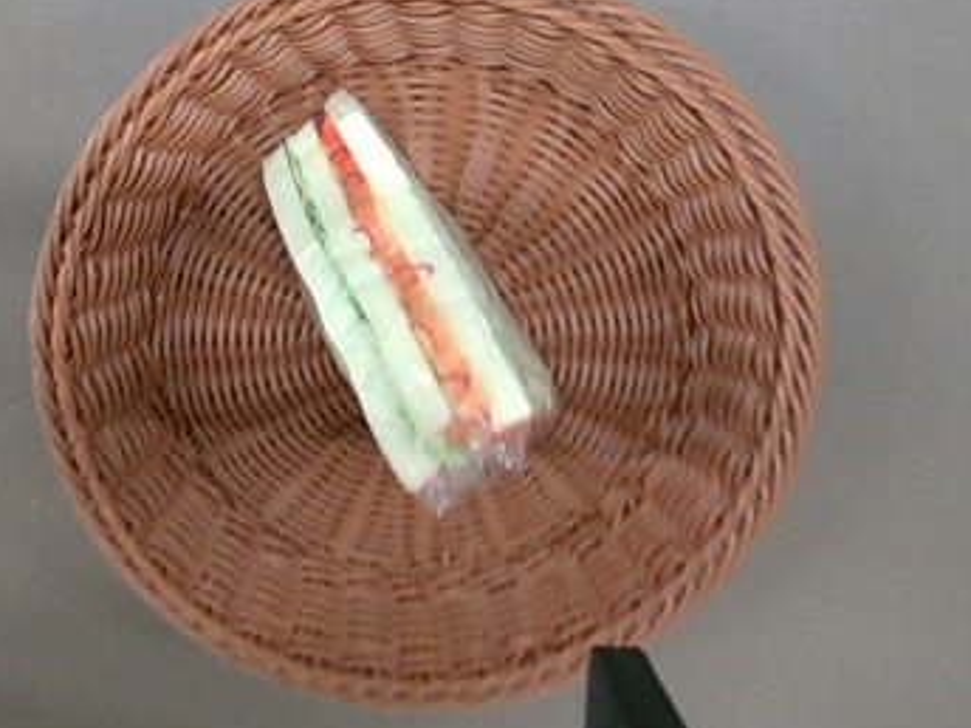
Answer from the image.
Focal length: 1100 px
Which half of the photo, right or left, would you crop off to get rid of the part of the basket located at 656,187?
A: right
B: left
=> A: right
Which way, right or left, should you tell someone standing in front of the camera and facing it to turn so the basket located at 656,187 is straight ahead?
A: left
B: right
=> A: left
